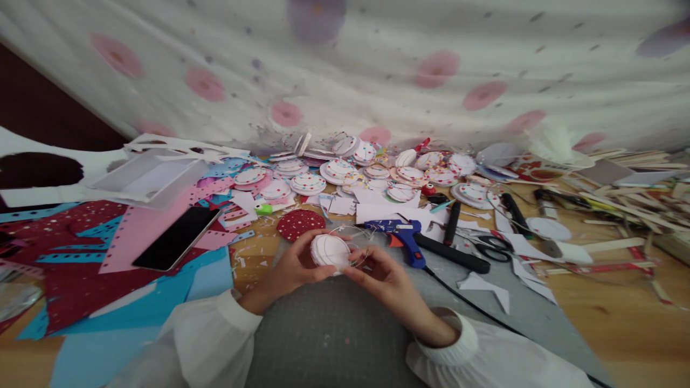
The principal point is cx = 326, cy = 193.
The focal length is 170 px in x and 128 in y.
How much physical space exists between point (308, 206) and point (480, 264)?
341mm

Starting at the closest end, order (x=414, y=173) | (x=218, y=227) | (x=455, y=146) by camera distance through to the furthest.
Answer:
(x=218, y=227) → (x=414, y=173) → (x=455, y=146)

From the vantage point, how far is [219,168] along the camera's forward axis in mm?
466

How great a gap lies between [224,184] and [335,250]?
348mm

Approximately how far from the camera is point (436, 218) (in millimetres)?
362

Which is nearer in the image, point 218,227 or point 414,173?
point 218,227

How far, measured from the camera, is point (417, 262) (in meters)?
0.283

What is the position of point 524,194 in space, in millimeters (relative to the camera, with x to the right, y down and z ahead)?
(504, 2, 436)

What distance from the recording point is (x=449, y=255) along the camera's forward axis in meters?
0.309

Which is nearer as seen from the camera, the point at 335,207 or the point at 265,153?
the point at 335,207

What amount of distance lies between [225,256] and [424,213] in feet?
1.359

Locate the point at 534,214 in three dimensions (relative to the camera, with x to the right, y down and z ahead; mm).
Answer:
(491, 65, 406)

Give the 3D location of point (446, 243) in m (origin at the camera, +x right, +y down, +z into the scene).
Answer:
(0.218, 0.120, 0.312)

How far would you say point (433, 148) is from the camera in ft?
1.669

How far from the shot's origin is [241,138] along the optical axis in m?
0.489

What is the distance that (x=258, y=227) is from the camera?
362mm

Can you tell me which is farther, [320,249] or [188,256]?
[188,256]

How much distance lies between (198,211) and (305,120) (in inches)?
25.25

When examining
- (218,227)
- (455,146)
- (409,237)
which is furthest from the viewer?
(455,146)

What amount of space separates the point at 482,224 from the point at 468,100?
14.63 inches

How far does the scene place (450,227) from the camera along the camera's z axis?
342mm

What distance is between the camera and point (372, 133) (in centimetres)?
47.3

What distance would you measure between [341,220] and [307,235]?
12.0 cm
